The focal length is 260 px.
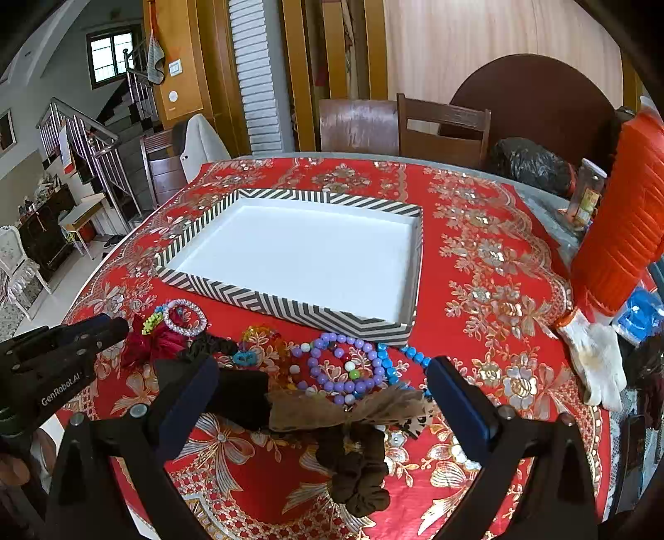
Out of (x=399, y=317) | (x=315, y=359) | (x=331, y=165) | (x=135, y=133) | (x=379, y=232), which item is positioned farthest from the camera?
(x=135, y=133)

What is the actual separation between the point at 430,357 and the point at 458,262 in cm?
15.6

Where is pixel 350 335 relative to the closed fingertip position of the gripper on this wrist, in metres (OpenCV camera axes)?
(0.026, 0.012, 0.106)

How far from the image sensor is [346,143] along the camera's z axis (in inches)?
38.73

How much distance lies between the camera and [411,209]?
13.94 inches

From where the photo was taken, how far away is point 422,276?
0.299 m

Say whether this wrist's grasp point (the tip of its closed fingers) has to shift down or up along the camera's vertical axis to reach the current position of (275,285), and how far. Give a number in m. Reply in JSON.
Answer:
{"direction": "up", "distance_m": 0.035}

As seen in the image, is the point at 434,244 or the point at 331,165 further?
the point at 331,165

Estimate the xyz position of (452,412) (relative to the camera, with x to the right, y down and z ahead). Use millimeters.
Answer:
(50, 48, 78)

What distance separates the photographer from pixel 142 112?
7.565ft

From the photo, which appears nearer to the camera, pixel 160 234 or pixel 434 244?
pixel 434 244

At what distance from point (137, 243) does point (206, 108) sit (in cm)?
95.0

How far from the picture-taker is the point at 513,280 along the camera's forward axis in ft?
0.912

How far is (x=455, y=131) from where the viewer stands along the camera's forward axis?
2.722 ft

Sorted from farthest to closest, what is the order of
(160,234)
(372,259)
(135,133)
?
(135,133) > (160,234) > (372,259)

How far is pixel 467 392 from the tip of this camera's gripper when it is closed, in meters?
0.075

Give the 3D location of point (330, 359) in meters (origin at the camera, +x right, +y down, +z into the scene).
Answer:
(0.010, 0.070, 0.231)

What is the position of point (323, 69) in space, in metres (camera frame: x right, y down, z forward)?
(0.015, -1.004, 0.875)

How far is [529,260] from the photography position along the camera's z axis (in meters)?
0.301

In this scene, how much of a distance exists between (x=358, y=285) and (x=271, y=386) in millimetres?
148

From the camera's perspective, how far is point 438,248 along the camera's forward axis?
33.4 cm

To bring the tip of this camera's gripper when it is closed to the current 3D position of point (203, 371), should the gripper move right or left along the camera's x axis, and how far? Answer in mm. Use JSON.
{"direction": "left", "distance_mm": 48}

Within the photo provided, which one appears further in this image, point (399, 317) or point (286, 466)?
point (399, 317)

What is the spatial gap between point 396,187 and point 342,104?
692 mm

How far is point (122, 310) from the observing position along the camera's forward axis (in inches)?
11.53

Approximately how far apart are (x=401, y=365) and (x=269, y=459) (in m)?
0.145

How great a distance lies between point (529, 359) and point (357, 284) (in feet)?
0.733
